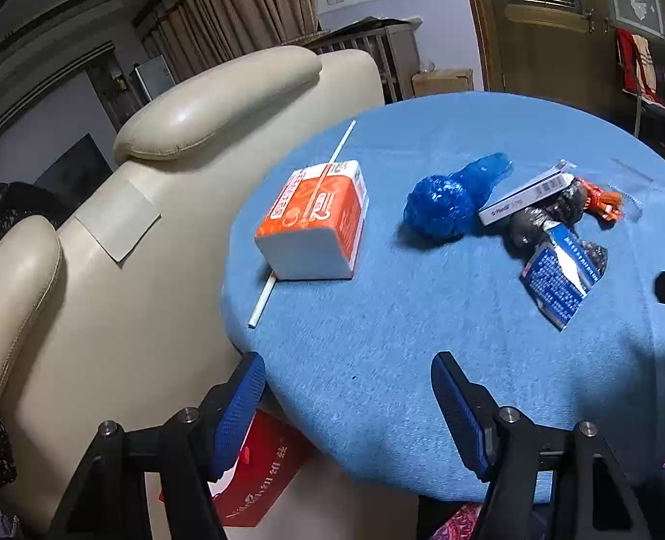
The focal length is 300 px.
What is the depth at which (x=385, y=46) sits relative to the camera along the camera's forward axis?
62.47 inches

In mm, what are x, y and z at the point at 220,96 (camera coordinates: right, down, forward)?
(-200, -309, 431)

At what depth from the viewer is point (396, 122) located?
22.79 inches

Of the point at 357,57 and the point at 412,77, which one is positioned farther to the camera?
the point at 412,77

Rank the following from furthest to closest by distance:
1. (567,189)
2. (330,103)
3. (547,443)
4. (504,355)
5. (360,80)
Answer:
(360,80)
(330,103)
(567,189)
(504,355)
(547,443)

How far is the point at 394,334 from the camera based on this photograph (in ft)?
0.798

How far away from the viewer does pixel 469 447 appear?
0.217 feet

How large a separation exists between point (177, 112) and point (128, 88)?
4199 millimetres

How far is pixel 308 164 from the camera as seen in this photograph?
53.9cm

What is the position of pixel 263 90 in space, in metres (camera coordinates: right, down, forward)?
(-0.140, -0.355, 0.494)

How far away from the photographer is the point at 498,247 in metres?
0.268

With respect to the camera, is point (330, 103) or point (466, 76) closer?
point (330, 103)

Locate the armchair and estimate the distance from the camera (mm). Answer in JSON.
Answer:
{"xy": [107, 311], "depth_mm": 351}

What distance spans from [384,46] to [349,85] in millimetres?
1344

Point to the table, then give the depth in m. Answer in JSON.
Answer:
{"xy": [443, 335], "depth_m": 0.227}

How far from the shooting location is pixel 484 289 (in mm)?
242

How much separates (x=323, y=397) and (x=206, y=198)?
404 mm

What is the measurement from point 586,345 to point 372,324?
0.194 metres

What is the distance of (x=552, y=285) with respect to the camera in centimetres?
20.5
